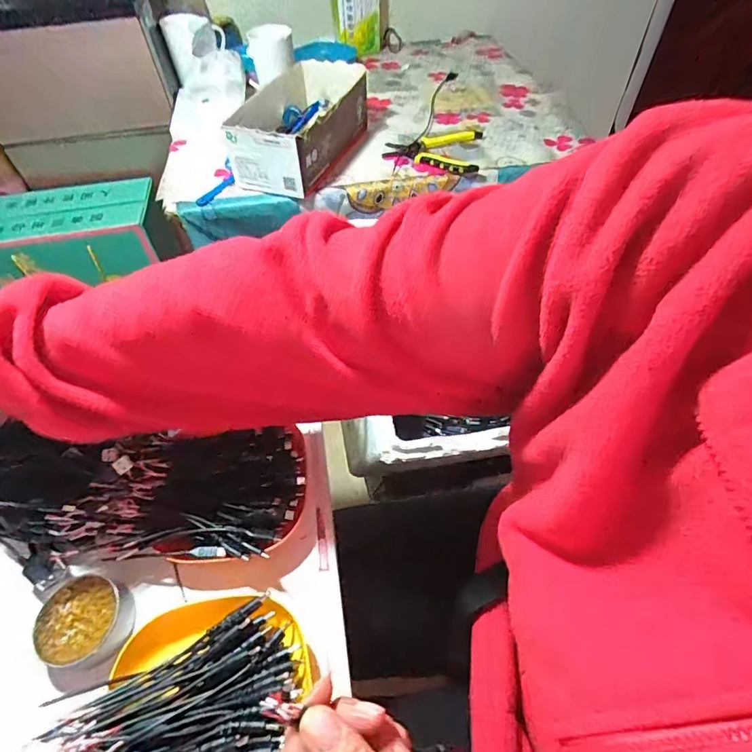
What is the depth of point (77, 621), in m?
0.350
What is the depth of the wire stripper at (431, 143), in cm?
76.5
